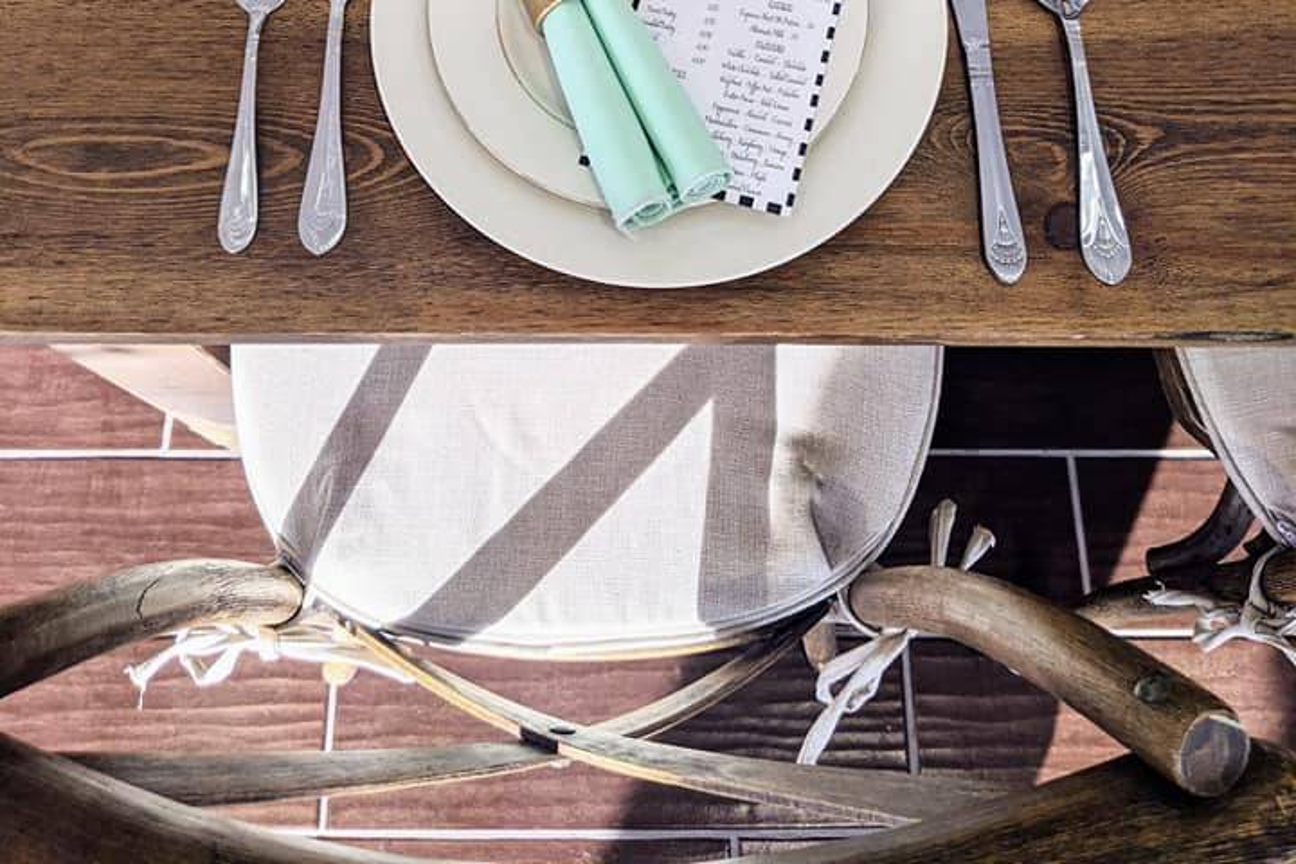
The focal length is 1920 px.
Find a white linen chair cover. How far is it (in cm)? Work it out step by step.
Pixel: (584, 485)
Opposite edges: (254, 490), (918, 474)
Apparent size = √((918 - 254)² + (490 - 474)²) = 664 px
Physical size ≈ 39.1 cm
Depth = focal length × physical size / apparent size = 1920 × 39.1 / 664 = 113.1 cm
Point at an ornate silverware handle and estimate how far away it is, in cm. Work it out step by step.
Pixel: (1097, 179)
Opposite edges: (1071, 18), (1113, 283)
Apparent size = √((1113 - 1071)² + (283 - 18)²) = 268 px
Physical size ≈ 13.1 cm
Depth = focal length × physical size / apparent size = 1920 × 13.1 / 268 = 93.9 cm
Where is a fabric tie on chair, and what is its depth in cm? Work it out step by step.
Pixel: (267, 645)
Opposite edges: (126, 670), (404, 674)
Apparent size = √((404 - 126)² + (674 - 670)²) = 278 px
Physical size ≈ 17.1 cm
Depth = focal length × physical size / apparent size = 1920 × 17.1 / 278 = 118.1 cm
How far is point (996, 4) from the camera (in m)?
0.969
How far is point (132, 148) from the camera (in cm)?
94.8
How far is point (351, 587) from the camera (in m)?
1.121
